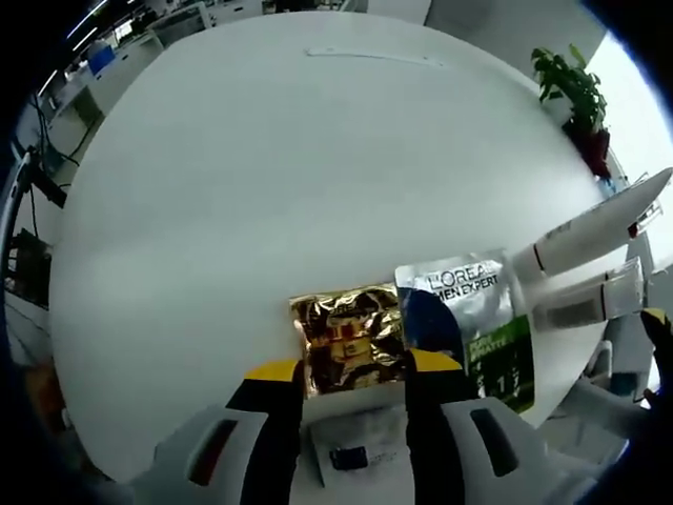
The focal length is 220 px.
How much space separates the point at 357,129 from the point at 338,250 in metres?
0.12

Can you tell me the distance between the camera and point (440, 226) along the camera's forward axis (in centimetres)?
16.3

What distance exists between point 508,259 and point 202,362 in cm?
25.5

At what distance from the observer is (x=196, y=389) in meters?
0.10

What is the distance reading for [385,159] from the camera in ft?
0.59

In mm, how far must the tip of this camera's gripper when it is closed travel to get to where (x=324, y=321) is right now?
13

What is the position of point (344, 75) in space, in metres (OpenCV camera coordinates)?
(0.004, -0.238, 0.230)

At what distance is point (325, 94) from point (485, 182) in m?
0.20

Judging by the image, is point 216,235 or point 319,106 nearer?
point 216,235

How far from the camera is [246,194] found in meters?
0.15

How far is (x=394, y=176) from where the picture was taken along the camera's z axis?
174 mm

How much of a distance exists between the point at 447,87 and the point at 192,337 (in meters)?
0.45

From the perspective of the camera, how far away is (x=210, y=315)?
0.12 m

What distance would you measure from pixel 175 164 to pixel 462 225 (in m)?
0.27

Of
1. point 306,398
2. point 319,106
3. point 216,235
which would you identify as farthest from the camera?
point 319,106

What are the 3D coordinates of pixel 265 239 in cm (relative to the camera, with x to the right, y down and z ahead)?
(-5.1, -0.9, 14.5)

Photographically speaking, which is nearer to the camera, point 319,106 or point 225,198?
point 225,198

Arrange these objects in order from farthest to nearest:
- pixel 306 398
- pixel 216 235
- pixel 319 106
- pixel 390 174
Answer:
pixel 319 106 → pixel 390 174 → pixel 216 235 → pixel 306 398

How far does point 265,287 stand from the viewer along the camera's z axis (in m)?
0.14

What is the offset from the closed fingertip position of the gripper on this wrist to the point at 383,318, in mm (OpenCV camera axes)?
(29, -9, 10)

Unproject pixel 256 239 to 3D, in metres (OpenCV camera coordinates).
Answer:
(-0.058, -0.009, 0.144)

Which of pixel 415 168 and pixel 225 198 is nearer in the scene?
pixel 225 198

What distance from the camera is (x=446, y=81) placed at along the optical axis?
27.0 centimetres

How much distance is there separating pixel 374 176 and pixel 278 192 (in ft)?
0.25

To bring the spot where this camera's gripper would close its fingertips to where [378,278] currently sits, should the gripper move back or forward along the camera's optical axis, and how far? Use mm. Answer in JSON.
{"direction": "forward", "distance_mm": 20}

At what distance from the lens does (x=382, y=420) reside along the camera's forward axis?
0.370 ft

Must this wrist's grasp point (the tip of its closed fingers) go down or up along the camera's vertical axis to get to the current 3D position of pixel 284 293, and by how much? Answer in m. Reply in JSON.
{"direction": "up", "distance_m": 0.025}
